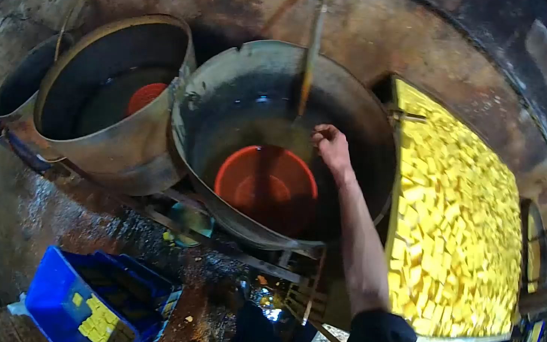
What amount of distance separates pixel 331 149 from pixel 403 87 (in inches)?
27.30

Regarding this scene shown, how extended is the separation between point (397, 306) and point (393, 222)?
245mm

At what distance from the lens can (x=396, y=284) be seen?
0.52m

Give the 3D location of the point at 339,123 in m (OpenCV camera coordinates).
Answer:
(0.262, -0.184, 0.875)

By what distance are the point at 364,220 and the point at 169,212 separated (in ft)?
3.85

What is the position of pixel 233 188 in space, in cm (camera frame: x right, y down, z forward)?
(-12.9, 5.6, 74.6)

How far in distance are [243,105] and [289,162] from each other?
0.976 feet

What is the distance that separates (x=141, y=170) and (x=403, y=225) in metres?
0.82

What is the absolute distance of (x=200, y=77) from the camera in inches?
23.22

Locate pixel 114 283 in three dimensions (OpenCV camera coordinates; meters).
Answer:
(-0.537, 0.392, 0.587)

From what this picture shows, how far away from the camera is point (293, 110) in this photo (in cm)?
93.3

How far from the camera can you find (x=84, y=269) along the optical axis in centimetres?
54.6

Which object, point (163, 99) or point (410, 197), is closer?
point (163, 99)

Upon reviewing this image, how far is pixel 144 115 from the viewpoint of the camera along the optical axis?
1.532 ft

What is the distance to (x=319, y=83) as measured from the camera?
75.4 centimetres

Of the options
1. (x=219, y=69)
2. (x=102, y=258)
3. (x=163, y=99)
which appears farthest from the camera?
(x=102, y=258)

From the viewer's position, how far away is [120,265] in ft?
2.40

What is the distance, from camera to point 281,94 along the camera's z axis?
0.87 meters

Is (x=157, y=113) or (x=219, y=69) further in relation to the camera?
(x=219, y=69)

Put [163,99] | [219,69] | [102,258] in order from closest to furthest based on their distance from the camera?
[163,99] → [219,69] → [102,258]

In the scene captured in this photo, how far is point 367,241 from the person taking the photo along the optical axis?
0.36 meters

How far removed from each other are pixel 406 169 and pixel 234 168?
1.901ft
